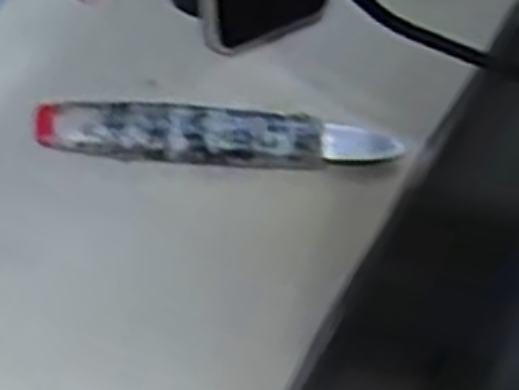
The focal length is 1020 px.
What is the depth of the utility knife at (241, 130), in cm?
46.8
